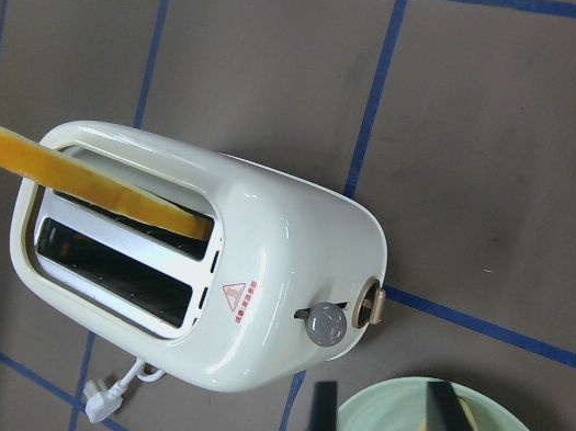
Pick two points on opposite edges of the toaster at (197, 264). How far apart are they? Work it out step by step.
Actual size ≈ 26.1 cm
Edges: (16, 204), (373, 323)
Size in pixels = √((373 - 16)² + (323 - 204)²) = 376 px
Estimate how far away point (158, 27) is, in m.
0.51
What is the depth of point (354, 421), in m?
0.42
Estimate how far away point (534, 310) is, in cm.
37.4
